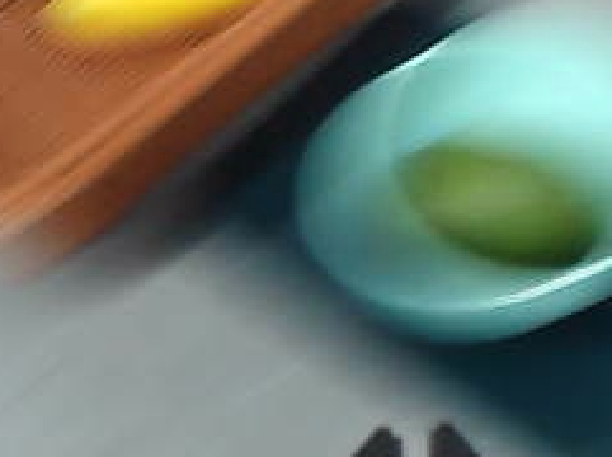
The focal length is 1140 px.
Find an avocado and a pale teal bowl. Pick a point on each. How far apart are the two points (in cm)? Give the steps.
Avocado: pixel (498, 204), depth ≈ 39.0 cm
Pale teal bowl: pixel (600, 92), depth ≈ 42.7 cm
Difference across the image ≈ 5.8 cm
Depth difference = 42.7 − 39.0 = 3.7 cm
Total distance = √(difference across the image² + depth difference²) = √(5.8² + 3.7²) = 6.9 cm
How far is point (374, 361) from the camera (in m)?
0.42
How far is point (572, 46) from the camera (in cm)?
42.7
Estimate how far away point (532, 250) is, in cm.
38.8
